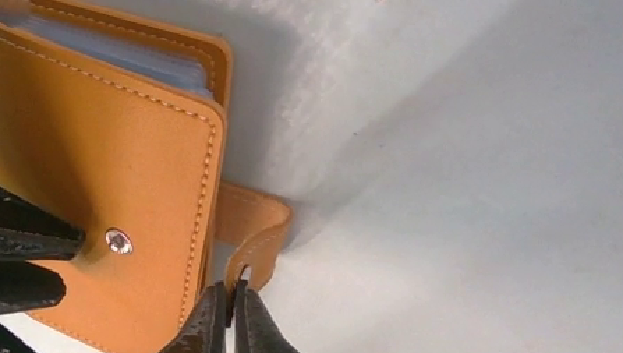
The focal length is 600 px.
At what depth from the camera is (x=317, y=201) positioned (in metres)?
0.166

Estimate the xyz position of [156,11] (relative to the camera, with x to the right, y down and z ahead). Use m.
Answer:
(-0.039, -0.041, 0.150)

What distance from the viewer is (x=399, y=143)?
0.151m

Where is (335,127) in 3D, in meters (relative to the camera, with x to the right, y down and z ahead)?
(0.005, -0.012, 0.153)

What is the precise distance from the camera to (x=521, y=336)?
6.74 inches

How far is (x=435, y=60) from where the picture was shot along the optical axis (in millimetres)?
139

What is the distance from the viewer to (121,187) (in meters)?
0.149

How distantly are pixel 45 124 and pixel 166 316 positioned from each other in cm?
6.4

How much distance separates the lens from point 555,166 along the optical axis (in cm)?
14.4

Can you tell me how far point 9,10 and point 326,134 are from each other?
8.9cm

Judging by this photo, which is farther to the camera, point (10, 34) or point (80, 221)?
point (80, 221)

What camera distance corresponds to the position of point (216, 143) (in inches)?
5.29

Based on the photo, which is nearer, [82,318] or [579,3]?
[579,3]

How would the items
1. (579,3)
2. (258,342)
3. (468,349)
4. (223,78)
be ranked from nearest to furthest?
(258,342) < (579,3) < (223,78) < (468,349)

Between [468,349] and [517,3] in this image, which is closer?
[517,3]

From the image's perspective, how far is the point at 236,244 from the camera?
0.584 ft

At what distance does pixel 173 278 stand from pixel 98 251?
24 mm

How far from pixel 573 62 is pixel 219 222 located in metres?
0.097

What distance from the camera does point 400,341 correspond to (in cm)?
18.4

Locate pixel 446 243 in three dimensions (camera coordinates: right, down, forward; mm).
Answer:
(35, 18, 162)

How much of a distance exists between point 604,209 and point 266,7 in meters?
0.090

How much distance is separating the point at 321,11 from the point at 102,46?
0.054 m

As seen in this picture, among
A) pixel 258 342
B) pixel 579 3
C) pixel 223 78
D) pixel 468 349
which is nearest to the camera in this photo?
pixel 258 342
